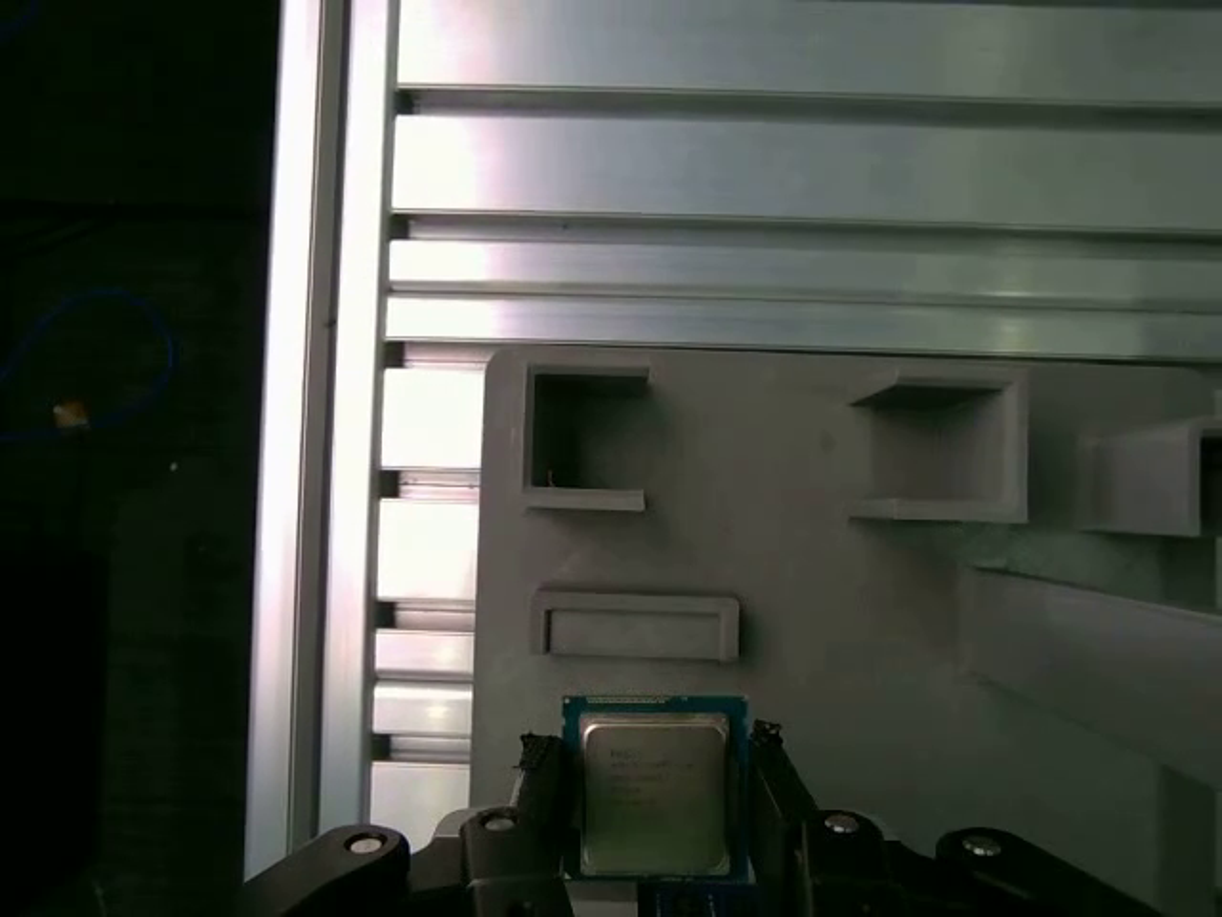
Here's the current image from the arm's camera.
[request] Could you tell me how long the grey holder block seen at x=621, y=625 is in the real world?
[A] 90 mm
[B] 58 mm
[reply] [B] 58 mm
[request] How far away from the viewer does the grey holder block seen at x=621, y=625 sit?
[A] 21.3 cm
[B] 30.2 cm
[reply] [A] 21.3 cm
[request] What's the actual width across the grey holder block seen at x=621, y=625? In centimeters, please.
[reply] 1.8 cm.
